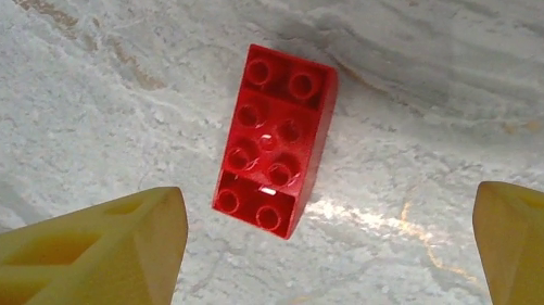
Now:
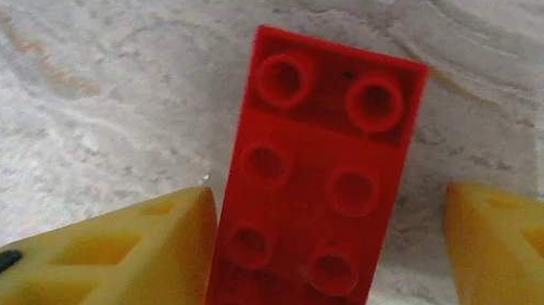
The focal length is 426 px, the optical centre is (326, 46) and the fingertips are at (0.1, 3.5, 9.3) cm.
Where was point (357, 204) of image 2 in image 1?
[297, 139]
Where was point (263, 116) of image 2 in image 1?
[248, 91]
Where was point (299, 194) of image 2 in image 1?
[266, 134]
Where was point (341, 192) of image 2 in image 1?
[286, 132]
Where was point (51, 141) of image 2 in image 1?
[137, 116]
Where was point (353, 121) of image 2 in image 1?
[291, 94]
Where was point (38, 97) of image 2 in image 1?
[131, 89]
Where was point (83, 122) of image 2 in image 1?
[155, 104]
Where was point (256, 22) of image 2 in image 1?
[254, 45]
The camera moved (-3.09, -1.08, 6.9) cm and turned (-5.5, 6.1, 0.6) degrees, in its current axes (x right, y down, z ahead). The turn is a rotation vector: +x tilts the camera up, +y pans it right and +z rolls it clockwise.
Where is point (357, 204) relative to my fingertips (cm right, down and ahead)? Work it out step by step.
Same point in image 1: (297, 139)
Lens distortion: small
With the camera's turn undone = (297, 139) rotated by (5.5, -6.1, -0.6) degrees = (253, 98)
Disparity in y = 98 - 204 = -106 px
Pixels from centre = 98 - 46 = 52 px
Depth = (focal length * move down - pixels from centre * move ahead) / disparity = (426 * (-1.08) - 52 * 6.9) / (-106) = (-460.08 - 358.8) / (-106) = -818.88 / (-106) = 7.7 cm
Right of the camera = (x - centre x) * depth / focal length = (357 - 326) * 7.7 / 426 = 0.6 cm
Down from the camera = (y - centre y) * depth / focal length = (204 - 46) * 7.7 / 426 = 2.9 cm
Offset = (right, down, depth) - fingertips = (0.6, 2.9, 7.7) - (0.1, 3.5, 9.3) = (0.5, -0.6, -1.6) cm
Would closing now pinch that exact spot? maybe
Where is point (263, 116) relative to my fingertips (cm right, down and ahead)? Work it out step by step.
Same point in image 1: (248, 91)
Lens distortion: small
With the camera's turn undone = (248, 91) rotated by (5.5, -6.1, -0.6) degrees = (201, 52)
Disparity in y = 52 - 116 = -64 px
Pixels from centre = 52 - 46 = 6 px
Depth = (focal length * move down - pixels from centre * move ahead) / disparity = (426 * (-1.08) - 6 * 6.9) / (-64) = (-460.08 - 41.4) / (-64) = -501.48 / (-64) = 7.8 cm
Right of the camera = (x - centre x) * depth / focal length = (263 - 326) * 7.8 / 426 = -1.2 cm
Down from the camera = (y - centre y) * depth / focal length = (116 - 46) * 7.8 / 426 = 1.3 cm
Offset = (right, down, depth) - fingertips = (-1.2, 1.3, 7.8) - (0.1, 3.5, 9.3) = (-1.3, -2.2, -1.5) cm
Would closing now pinch that exact spot? no
